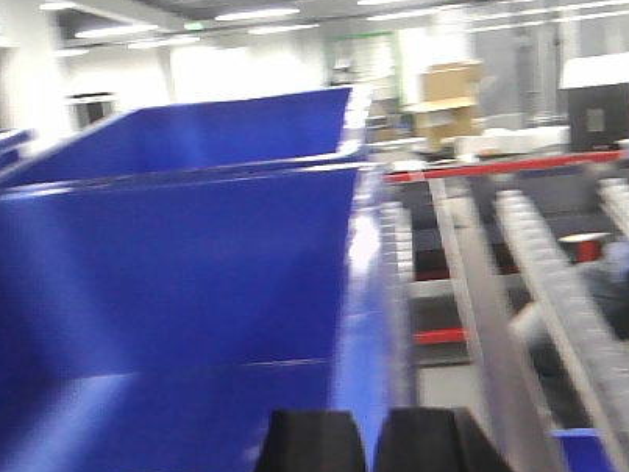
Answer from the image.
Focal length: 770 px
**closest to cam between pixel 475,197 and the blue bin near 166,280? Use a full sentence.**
Of the blue bin near 166,280 and pixel 475,197, the one nearer the lens is the blue bin near 166,280.

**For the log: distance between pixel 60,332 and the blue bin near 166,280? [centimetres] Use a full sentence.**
Measured in 3D, the distance from pixel 60,332 to the blue bin near 166,280 is 10.5 cm.

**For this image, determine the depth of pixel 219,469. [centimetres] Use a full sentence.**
Seen from the camera, pixel 219,469 lies at a depth of 54.3 cm.

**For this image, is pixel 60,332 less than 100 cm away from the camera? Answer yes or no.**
yes

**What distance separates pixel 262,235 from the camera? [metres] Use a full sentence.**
Measured from the camera, pixel 262,235 is 0.640 m away.

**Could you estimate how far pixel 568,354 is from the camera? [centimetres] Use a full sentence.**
Looking through the camera, pixel 568,354 is about 69.2 cm away.

